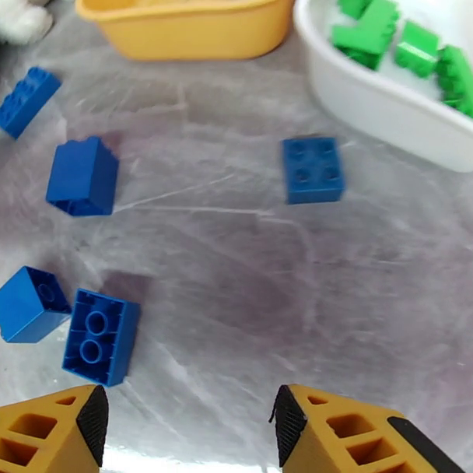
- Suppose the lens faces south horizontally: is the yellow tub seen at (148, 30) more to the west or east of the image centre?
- east
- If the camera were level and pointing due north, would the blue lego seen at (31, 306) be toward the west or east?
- west
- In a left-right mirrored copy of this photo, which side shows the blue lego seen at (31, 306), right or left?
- right
